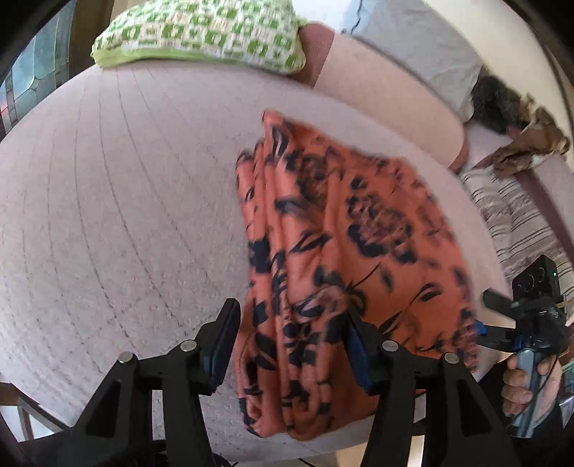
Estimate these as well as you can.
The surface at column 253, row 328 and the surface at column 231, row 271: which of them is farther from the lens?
The surface at column 231, row 271.
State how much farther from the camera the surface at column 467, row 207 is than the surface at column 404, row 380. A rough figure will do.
0.46 meters.
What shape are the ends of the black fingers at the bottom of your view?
Blunt and roughly rectangular
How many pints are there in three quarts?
Six pints
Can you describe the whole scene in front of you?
You are looking at a pale, quilted seat or bed-like surface with a crumpled rust-coloured cloth with dark flowers on it. Cushions and other fabrics are along the far edge and the right side. Black gripper fingers reach in from the bottom, and a hand holding a black device is at the right edge.
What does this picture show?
A reddish-orange cloth with a dark floral pattern lies draped on a pale, quilted surface, with black gripper fingers in front of it.
